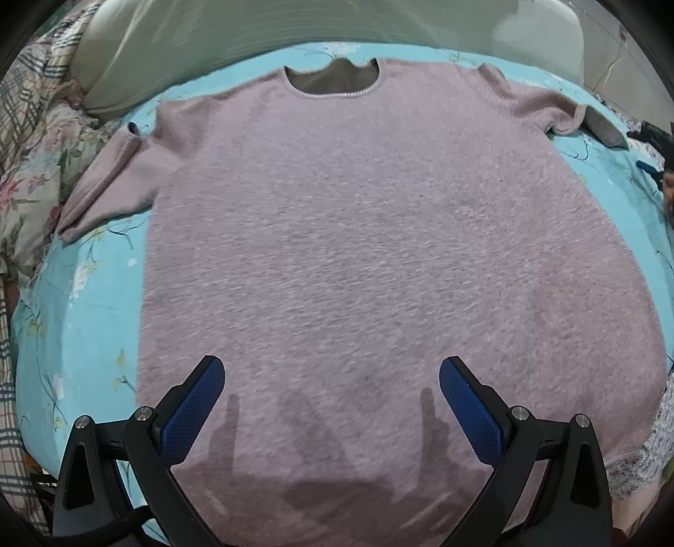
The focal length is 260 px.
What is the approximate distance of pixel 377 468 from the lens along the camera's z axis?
0.11 meters

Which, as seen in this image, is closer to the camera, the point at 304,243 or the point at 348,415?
the point at 348,415

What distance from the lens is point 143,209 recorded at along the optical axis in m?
0.24

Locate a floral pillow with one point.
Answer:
[30, 177]

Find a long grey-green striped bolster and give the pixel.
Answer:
[261, 38]

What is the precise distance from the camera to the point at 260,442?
0.12m

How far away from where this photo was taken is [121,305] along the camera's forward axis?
181 millimetres

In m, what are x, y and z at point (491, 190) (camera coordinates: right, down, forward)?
(0.135, -0.079, 0.182)

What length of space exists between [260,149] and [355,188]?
11.1cm

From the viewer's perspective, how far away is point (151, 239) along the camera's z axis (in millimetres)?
195

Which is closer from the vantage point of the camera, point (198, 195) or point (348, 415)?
point (348, 415)

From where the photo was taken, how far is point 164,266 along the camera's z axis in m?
0.19

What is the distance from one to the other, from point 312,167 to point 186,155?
0.17 meters

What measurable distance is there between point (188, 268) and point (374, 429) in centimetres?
17.3

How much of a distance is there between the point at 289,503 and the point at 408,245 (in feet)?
0.58

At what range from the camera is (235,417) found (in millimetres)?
132

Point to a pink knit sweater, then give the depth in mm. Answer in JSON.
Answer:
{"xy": [371, 252], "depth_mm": 169}

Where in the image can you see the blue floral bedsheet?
(80, 303)

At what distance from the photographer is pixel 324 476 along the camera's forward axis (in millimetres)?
113

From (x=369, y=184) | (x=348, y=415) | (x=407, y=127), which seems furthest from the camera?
(x=407, y=127)

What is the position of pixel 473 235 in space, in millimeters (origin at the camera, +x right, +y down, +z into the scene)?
(102, -35, 165)
